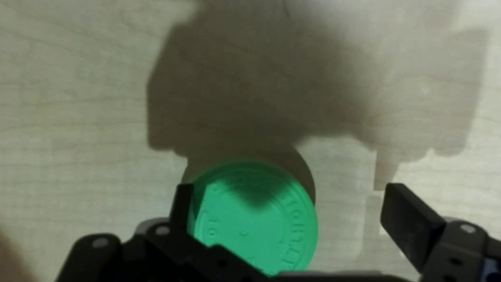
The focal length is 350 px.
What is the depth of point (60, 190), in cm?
18.0
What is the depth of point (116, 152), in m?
0.177
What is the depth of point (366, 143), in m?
0.176
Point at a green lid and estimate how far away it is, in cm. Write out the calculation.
Position in the image: (252, 216)
Edges: (193, 182), (316, 242)
Size in the image = √((316 − 193)² + (242 − 182)²) = 137 px
True size ≈ 6.5 cm
Distance = focal length × true size ÷ size in the image = 350 × 6.5 ÷ 137 = 16.6 cm
